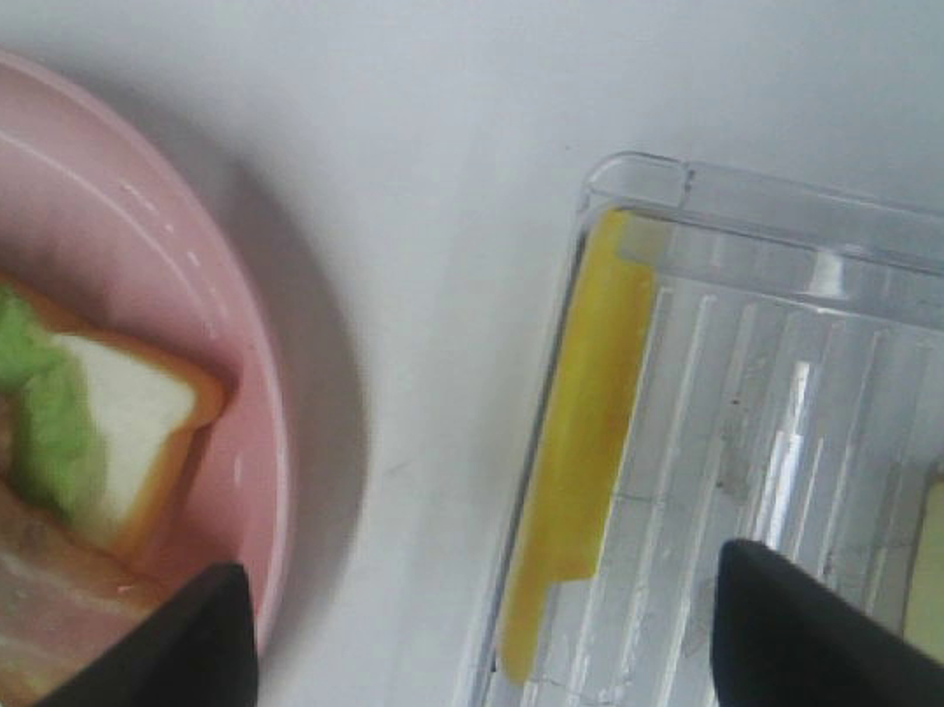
How much higher or lower than the tool line is the plate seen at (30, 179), as seen by the wrist camera?
A. up: 4.2 cm
B. down: 4.2 cm
A.
Based on this wrist cam shot, is the plate left of where the TCP is now?
A. Yes
B. No
A.
